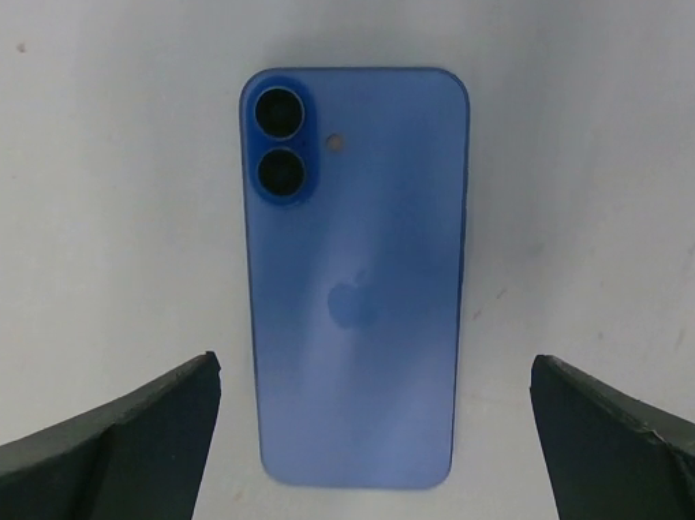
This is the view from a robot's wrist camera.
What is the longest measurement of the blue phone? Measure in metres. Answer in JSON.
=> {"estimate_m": 0.142}
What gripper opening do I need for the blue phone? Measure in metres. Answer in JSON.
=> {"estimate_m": 0.069}
